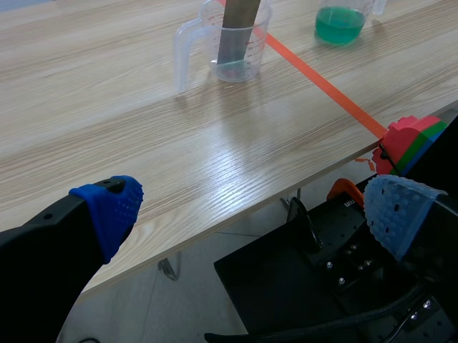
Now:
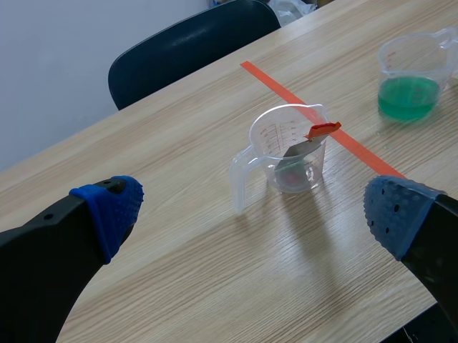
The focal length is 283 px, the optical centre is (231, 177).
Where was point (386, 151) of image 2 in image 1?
[316, 62]
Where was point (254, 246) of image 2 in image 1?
[190, 120]
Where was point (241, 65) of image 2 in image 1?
out of view
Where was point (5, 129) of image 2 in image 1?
out of view
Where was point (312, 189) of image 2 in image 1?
[248, 82]
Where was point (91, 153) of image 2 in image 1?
[18, 33]
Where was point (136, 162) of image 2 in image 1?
[73, 46]
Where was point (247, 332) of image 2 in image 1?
[176, 180]
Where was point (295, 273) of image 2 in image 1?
[225, 140]
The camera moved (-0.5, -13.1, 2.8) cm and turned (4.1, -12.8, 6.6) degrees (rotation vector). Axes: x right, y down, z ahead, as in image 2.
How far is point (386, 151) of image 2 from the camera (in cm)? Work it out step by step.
Same point in image 1: (316, 62)
Lens distortion: small
Without the rotation = (316, 62) rotated by (-4.1, 12.8, -6.6) degrees = (373, 62)
Disparity in y = 62 − 151 = -89 px
Pixels from centre = 62 − 177 = -115 px
Depth = (focal length × move down − pixels from centre × move ahead) / disparity = (283 × (-13.1) − (-115) × 2.8) / (-89) = (-3707.3 − (-322)) / (-89) = -3385.3 / (-89) = 38.0 cm
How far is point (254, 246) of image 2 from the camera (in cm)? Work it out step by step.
Same point in image 1: (190, 120)
Lens distortion: small
Without the rotation = (190, 120) rotated by (-4.1, 12.8, -6.6) degrees = (249, 143)
Disparity in y = 143 − 246 = -103 px
Pixels from centre = 143 − 177 = -34 px
Depth = (focal length × move down − pixels from centre × move ahead) / disparity = (283 × (-13.1) − (-34) × 2.8) / (-103) = (-3707.3 − (-95.2)) / (-103) = -3612.1 / (-103) = 35.1 cm
